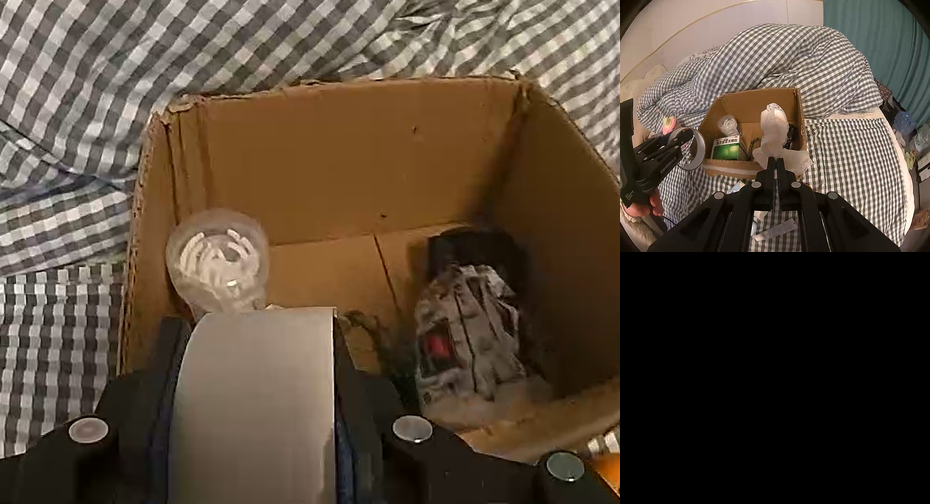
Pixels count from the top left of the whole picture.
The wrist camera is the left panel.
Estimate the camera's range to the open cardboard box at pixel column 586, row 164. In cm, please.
29 cm, roughly.
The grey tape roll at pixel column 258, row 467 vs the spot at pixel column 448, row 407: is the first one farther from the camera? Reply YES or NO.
NO
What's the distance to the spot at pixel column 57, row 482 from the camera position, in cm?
6 cm.
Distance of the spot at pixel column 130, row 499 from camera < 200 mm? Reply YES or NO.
YES
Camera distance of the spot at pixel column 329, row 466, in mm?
Maybe 88 mm.
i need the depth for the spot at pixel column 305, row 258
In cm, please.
It's 41 cm away.
